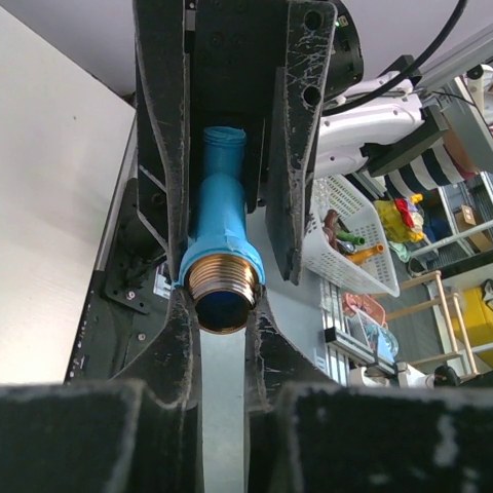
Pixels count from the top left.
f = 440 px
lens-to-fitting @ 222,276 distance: 13.2 cm.
